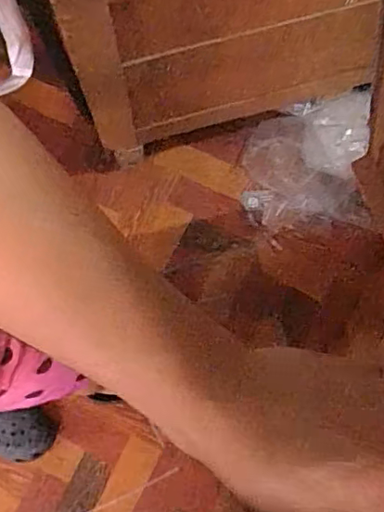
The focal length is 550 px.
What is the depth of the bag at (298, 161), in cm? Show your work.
Endpoints: (311, 102), (311, 226)
True size ≈ 26.3 cm
Apparent size = 226 - 102 = 124 px
Depth = focal length × true size / apparent size = 550 × 26.3 / 124 = 116.7 cm
